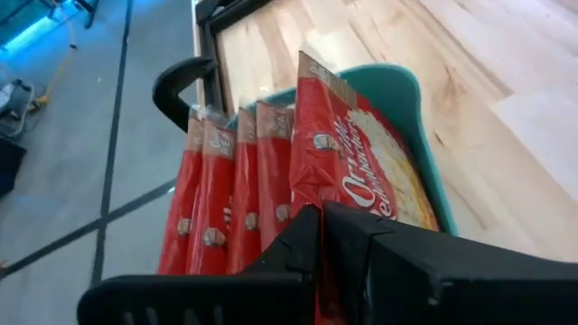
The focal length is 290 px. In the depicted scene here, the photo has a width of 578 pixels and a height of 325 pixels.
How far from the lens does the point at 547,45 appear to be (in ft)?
0.739

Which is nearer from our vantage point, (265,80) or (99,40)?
(265,80)

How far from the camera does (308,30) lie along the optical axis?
1.160 ft

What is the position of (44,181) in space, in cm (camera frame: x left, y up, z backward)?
(179.8, -11.6, -210.5)

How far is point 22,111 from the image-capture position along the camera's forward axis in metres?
2.719

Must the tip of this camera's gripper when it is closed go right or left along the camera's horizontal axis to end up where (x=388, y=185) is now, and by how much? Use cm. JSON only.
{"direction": "right", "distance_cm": 3.9}

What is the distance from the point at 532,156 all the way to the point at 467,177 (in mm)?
42

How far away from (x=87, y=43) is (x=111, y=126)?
6.077ft

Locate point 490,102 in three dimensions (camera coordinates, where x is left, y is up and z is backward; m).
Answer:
(-0.155, 0.049, -0.224)

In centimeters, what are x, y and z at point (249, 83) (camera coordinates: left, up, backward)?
(5.0, 10.0, -35.3)

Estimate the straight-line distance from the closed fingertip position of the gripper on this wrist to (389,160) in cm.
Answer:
7.7

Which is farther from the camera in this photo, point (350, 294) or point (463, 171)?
point (463, 171)

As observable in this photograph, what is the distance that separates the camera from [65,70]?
306.0 cm

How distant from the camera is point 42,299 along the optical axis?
5.041ft

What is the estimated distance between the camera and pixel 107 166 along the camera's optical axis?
183.4 centimetres

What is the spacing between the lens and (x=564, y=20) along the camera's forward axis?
0.229 m

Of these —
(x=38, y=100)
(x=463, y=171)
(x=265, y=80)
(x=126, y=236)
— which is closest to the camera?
(x=463, y=171)

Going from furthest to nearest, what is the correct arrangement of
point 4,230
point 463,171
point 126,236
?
point 4,230 → point 126,236 → point 463,171

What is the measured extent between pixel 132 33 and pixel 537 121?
10.726ft

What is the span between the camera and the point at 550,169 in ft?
0.623

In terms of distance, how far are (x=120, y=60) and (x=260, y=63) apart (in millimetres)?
2771

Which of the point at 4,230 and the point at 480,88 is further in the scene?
the point at 4,230

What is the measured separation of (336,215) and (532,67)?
0.770ft

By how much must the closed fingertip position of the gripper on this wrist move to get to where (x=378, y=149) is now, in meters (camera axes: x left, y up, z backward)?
(-0.039, 0.028, -0.056)

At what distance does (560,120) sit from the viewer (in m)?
0.199

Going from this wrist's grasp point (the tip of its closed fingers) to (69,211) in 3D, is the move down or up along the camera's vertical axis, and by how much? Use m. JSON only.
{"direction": "down", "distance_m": 0.262}

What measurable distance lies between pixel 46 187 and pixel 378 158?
2.612 m
